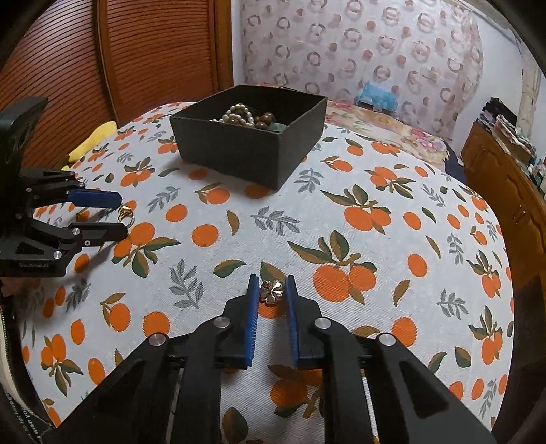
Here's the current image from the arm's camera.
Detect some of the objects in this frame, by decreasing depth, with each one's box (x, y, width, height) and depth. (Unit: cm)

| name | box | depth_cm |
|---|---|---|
| blue plastic bag | [355, 81, 43, 31] | 142.0 |
| pearl bead bracelet | [210, 103, 45, 24] | 20.7 |
| black box | [170, 85, 157, 105] | 16.1 |

